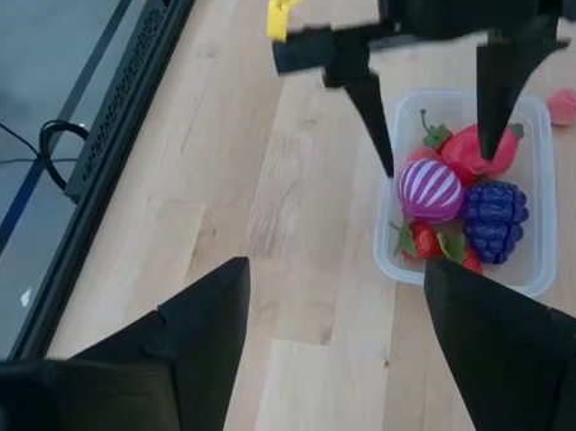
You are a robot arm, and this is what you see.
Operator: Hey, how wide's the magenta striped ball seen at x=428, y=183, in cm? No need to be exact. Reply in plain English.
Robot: To fit around the magenta striped ball seen at x=428, y=183, the fingers should spread 5 centimeters.
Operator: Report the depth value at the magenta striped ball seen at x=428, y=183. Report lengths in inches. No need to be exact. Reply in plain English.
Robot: Seen from the camera, the magenta striped ball seen at x=428, y=183 lies at a depth of 12 inches.
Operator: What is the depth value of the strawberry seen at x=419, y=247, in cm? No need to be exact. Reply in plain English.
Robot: The camera sees the strawberry seen at x=419, y=247 at a depth of 32 centimeters.
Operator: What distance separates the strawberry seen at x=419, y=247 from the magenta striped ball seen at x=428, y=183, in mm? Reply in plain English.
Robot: The distance from the strawberry seen at x=419, y=247 to the magenta striped ball seen at x=428, y=183 is 49 millimeters.
